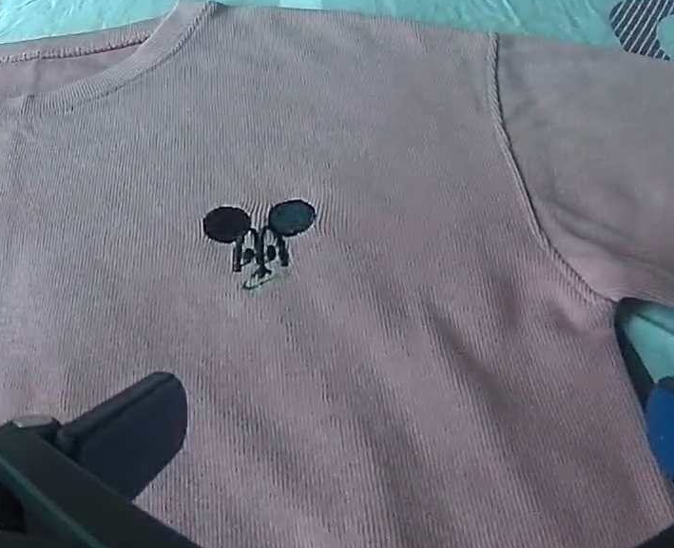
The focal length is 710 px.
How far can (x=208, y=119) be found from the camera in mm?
325

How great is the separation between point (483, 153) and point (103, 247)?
0.531 ft

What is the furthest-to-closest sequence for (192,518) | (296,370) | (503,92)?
(503,92) > (296,370) > (192,518)

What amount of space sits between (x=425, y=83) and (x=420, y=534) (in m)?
0.216

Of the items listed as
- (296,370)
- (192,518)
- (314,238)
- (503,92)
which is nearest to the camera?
(192,518)

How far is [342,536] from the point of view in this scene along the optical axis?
196 mm

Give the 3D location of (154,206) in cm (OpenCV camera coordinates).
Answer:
(-7.6, -2.7, 28.9)

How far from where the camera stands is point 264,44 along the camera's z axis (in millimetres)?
370

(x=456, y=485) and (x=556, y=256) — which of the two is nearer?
(x=456, y=485)

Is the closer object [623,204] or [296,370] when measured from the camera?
[296,370]

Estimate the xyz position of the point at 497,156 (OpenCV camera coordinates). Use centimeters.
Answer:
(6.7, -4.9, 29.2)

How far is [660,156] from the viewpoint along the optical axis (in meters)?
0.288

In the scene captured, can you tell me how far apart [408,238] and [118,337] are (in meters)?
0.113

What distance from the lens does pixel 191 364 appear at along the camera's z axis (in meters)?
0.238

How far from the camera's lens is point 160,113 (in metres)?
0.331

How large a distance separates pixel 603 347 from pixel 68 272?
20.1 cm

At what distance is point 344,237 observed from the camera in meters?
0.270

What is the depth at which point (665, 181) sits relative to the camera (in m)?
0.278

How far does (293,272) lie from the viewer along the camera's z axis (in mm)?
261

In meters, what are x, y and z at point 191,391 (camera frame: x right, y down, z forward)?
(-0.048, 0.039, 0.231)

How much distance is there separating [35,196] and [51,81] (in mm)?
104

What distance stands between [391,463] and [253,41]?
0.255m

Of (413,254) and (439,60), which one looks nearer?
(413,254)
